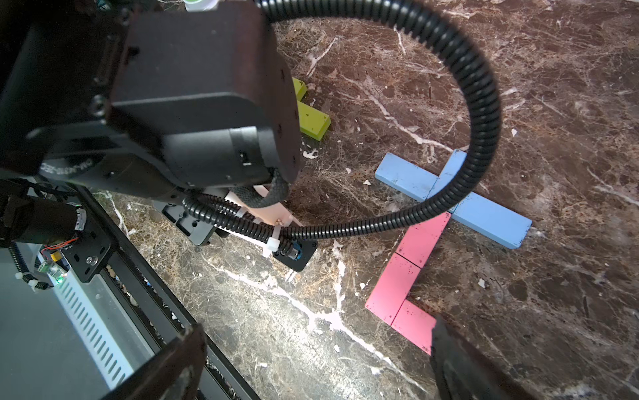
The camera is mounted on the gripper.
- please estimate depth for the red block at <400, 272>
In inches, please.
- Roughly 8.9 in.
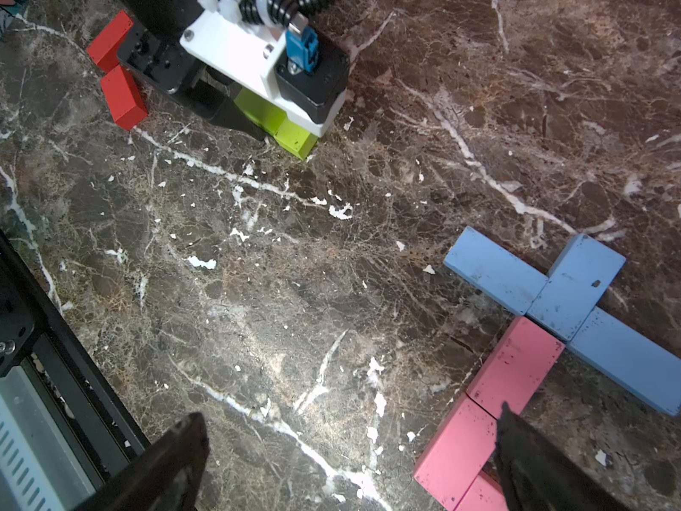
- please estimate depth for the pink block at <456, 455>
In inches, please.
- Roughly 7.2 in.
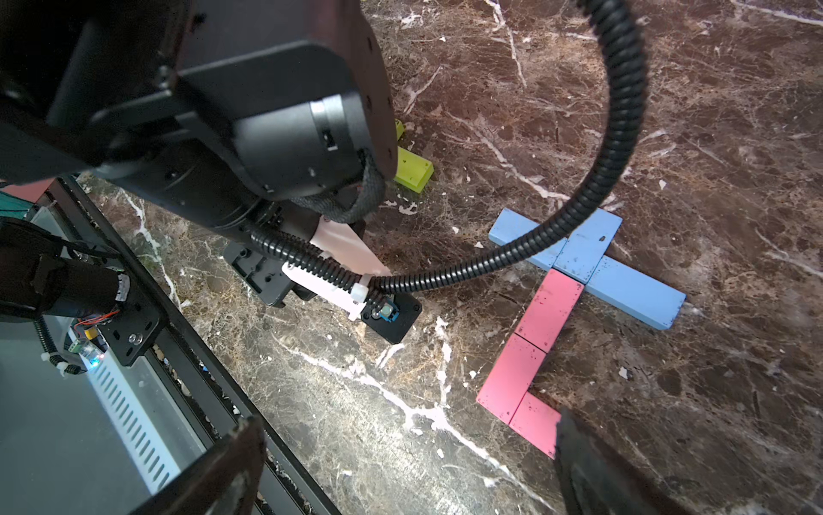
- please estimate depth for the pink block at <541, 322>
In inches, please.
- Roughly 9.3 in.
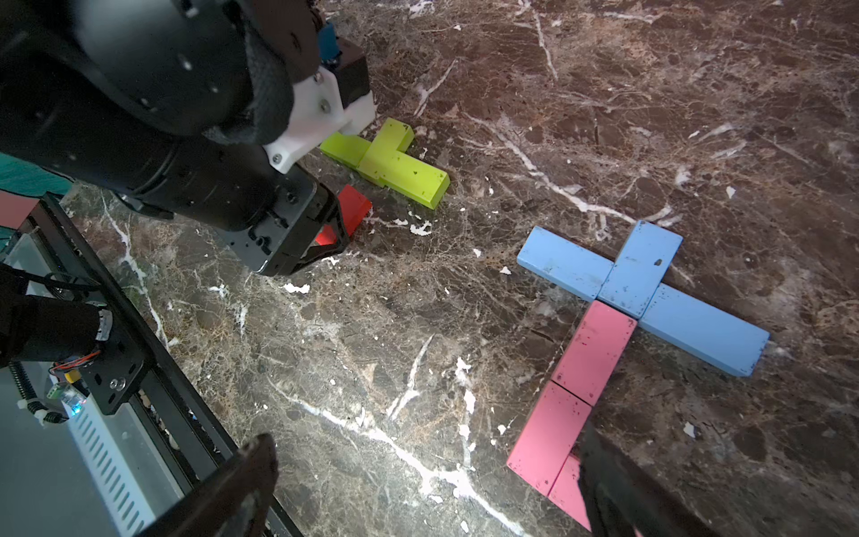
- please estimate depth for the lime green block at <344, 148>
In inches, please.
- Roughly 12.3 in.
